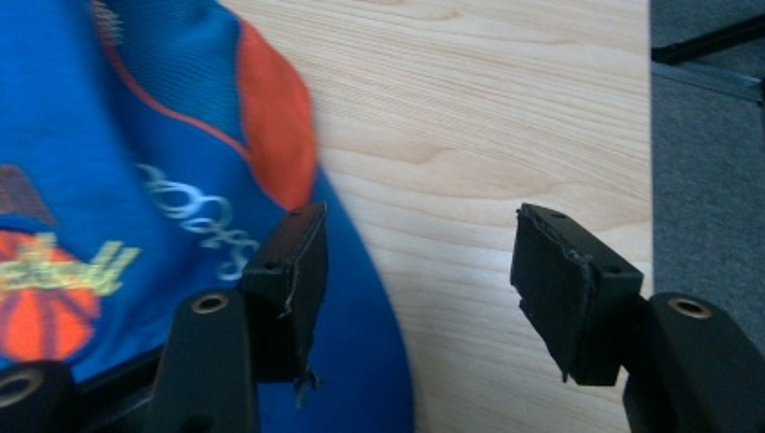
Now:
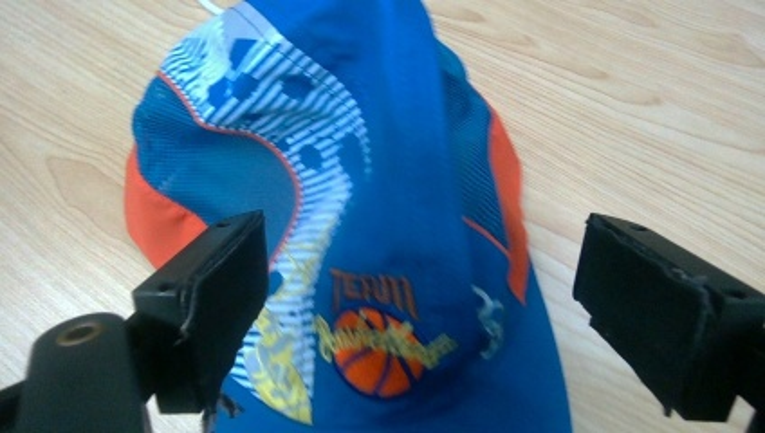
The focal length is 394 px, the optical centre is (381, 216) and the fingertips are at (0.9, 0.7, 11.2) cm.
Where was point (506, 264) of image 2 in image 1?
[238, 160]
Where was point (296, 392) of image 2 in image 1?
out of view
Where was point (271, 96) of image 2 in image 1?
out of view
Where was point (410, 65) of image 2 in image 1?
out of view
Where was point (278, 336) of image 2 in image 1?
out of view
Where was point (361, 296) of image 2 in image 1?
out of view
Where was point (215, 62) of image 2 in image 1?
out of view
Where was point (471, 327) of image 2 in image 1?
[151, 222]
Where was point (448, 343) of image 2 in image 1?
[124, 252]
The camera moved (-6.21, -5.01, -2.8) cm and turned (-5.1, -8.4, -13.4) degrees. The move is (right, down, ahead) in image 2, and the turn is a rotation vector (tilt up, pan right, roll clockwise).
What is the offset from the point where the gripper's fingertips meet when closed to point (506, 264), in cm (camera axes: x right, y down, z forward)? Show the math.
Match in image 1: (238, 160)
Lens distortion: small
Without the rotation = (238, 160) rotated by (5.1, 8.4, 13.4) degrees = (318, 102)
Parallax in x = 318 - 506 = -188 px
Pixels from centre = 318 - 381 = -63 px
Depth = (focal length * move right - pixels from centre * move ahead) / parallax = (394 * (-6.21) - (-63) * (-2.8)) / (-188) = (-2446.74 - 176.4) / (-188) = -2623.14 / (-188) = 14.0 cm
Right of the camera = (x - centre x) * depth / focal length = (506 - 381) * 14.0 / 394 = 4.4 cm
Down from the camera = (y - centre y) * depth / focal length = (264 - 216) * 14.0 / 394 = 1.7 cm
From the fingertips = (right, down, depth) - fingertips = (4.4, 1.7, 14.0) - (0.9, 0.7, 11.2) = (3.5, 1.0, 2.8) cm
If I closed now, would that point be between the fingertips? no
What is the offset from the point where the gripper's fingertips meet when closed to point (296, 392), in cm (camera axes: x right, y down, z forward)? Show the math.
Match in image 1: out of view, so can't triangulate
Depth: about 14.0 cm
Right of the camera = (x - centre x) * depth / focal length = (296 - 381) * 14.0 / 394 = -3.0 cm
Down from the camera = (y - centre y) * depth / focal length = (392 - 216) * 14.0 / 394 = 6.3 cm
From the fingertips = (right, down, depth) - fingertips = (-3.0, 6.3, 14.0) - (0.9, 0.7, 11.2) = (-3.9, 5.6, 2.8) cm
If I closed now, would that point be between the fingertips? no
